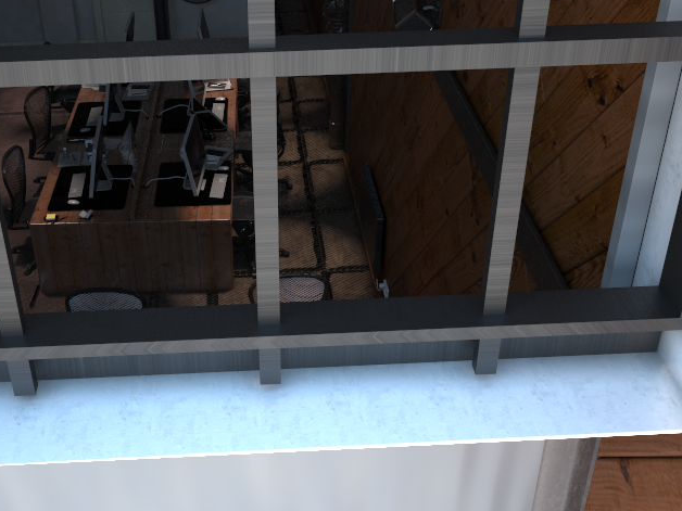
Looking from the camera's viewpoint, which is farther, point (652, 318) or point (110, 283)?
point (110, 283)

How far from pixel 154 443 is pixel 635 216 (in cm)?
158

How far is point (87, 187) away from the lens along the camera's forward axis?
28.5 ft

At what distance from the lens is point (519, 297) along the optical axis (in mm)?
2770

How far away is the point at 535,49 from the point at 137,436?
1435 millimetres

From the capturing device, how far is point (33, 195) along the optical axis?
10.0 metres

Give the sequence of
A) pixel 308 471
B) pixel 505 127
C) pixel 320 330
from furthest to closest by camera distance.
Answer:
1. pixel 308 471
2. pixel 320 330
3. pixel 505 127

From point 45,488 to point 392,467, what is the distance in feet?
4.08

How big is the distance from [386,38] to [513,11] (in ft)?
7.43

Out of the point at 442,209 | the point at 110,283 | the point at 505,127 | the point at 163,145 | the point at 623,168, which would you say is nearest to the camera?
the point at 505,127

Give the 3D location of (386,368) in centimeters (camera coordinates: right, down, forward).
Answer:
(13, 34, 287)

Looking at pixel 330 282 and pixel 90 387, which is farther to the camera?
pixel 330 282

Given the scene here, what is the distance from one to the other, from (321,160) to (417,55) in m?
8.64

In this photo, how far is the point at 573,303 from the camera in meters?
2.75

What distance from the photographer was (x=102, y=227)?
821cm

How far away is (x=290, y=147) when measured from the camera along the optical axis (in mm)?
11087

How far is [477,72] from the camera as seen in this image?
197 inches

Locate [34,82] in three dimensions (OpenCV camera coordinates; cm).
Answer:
(-70, -39, 216)

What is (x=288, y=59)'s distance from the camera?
7.21 feet

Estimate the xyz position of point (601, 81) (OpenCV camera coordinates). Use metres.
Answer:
(0.88, -0.59, 3.36)

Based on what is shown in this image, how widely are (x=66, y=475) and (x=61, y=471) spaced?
28 millimetres

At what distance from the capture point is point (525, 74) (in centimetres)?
232
